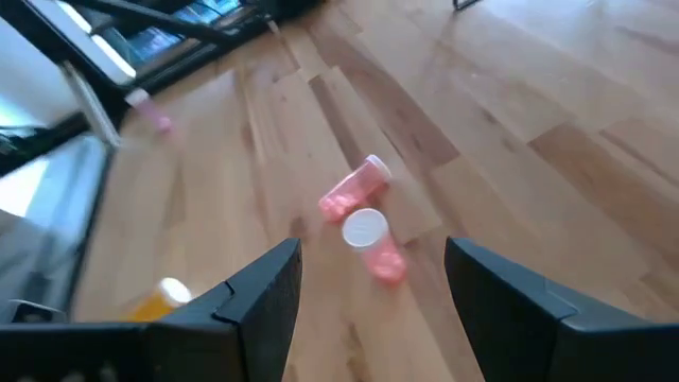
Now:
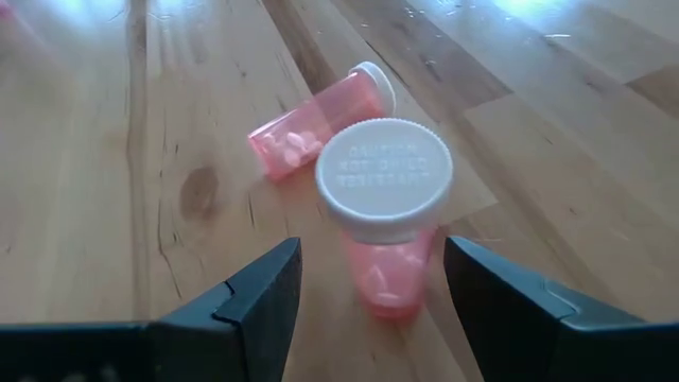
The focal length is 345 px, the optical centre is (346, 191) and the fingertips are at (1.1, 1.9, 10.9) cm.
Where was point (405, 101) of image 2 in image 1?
[400, 167]
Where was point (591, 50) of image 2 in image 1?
[512, 118]
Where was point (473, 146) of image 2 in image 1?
[434, 192]
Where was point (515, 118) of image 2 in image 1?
[460, 172]
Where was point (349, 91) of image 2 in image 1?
[366, 172]
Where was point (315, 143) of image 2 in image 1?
[352, 200]
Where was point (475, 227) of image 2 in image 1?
[430, 237]
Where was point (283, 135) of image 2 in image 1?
[335, 198]
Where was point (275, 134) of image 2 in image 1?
[331, 198]
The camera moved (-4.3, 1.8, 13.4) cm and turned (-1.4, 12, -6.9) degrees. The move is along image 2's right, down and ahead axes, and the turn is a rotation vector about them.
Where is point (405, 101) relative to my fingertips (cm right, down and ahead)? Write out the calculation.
Match in image 1: (400, 167)
Lens distortion: small
Without the rotation = (400, 167) rotated by (1.4, -12, 6.9) degrees = (330, 161)
Shift in x = 330 − 405 = -75 px
Pixels from centre = 330 − 346 = -16 px
Depth = (focal length × move right − pixels from centre × move ahead) / shift = (345 × (-4.3) − (-16) × 13.4) / (-75) = (-1483.5 − (-214.4)) / (-75) = -1269.1 / (-75) = 16.9 cm
Right of the camera = (x − centre x) × depth / focal length = (405 − 346) × 16.9 / 345 = 2.9 cm
Down from the camera = (y − centre y) × depth / focal length = (101 − 191) × 16.9 / 345 = -4.4 cm
From the fingertips = (right, down, depth) − fingertips = (2.9, -4.4, 16.9) − (1.1, 1.9, 10.9) = (1.8, -6.3, 6.0) cm
Between the fingers? no
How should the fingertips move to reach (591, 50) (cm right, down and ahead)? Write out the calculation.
Match in image 1: (512, 118)
Lens distortion: small
Without the rotation = (512, 118) rotated by (1.4, -12, 6.9) degrees = (438, 130)
Shift in x = 438 − 591 = -153 px
Pixels from centre = 438 − 346 = 92 px
Depth = (focal length × move right − pixels from centre × move ahead) / shift = (345 × (-4.3) − 92 × 13.4) / (-153) = (-1483.5 − 1232.8) / (-153) = -2716.3 / (-153) = 17.8 cm
Right of the camera = (x − centre x) × depth / focal length = (591 − 346) × 17.8 / 345 = 12.6 cm
Down from the camera = (y − centre y) × depth / focal length = (50 − 191) × 17.8 / 345 = -7.3 cm
From the fingertips = (right, down, depth) − fingertips = (12.6, -7.3, 17.8) − (1.1, 1.9, 10.9) = (11.5, -9.2, 6.9) cm
Between the fingers? no
